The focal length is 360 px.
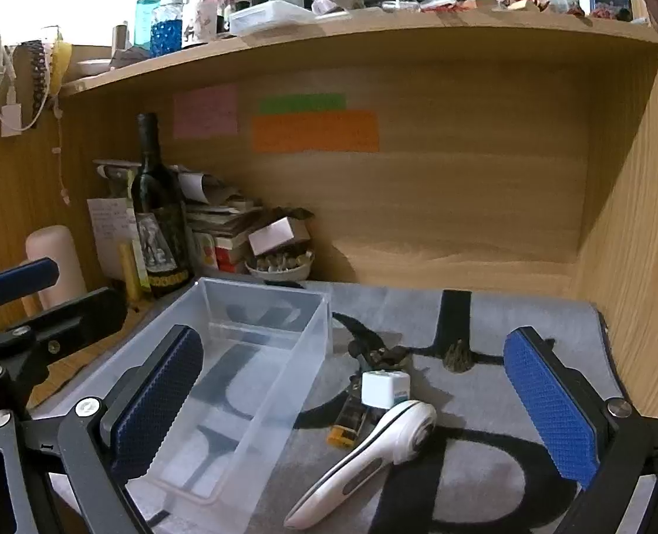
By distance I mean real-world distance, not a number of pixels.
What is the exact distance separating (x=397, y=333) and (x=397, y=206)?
7.96 inches

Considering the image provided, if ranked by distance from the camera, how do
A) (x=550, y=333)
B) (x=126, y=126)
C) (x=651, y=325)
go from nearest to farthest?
1. (x=651, y=325)
2. (x=550, y=333)
3. (x=126, y=126)

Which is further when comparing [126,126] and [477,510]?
[126,126]

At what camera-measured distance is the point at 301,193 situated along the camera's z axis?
22.83 inches

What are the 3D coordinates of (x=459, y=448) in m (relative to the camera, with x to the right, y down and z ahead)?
(0.107, 0.158, 0.268)

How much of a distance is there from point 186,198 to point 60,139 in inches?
9.83

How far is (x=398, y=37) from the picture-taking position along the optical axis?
285 mm

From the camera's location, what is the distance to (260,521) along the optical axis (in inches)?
8.57

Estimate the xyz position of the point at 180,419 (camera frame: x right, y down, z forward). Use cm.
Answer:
(-14.6, 15.2, 31.2)

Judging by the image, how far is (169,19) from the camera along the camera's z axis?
34.7 centimetres

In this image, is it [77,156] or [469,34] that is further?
[77,156]

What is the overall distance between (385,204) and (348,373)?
27.6 centimetres

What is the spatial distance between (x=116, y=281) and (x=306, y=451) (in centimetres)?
49.8

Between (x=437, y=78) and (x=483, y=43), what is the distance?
0.155 metres

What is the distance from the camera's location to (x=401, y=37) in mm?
286

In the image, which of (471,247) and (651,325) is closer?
(651,325)

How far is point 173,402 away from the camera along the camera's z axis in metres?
0.092

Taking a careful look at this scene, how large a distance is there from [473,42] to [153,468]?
504 mm

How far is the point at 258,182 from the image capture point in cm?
59.8

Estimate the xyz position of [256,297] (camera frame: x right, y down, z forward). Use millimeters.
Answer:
(-83, 36, 410)

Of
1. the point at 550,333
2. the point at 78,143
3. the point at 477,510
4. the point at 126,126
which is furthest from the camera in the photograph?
the point at 126,126

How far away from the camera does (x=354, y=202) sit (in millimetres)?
558

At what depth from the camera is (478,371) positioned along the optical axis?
1.166 ft
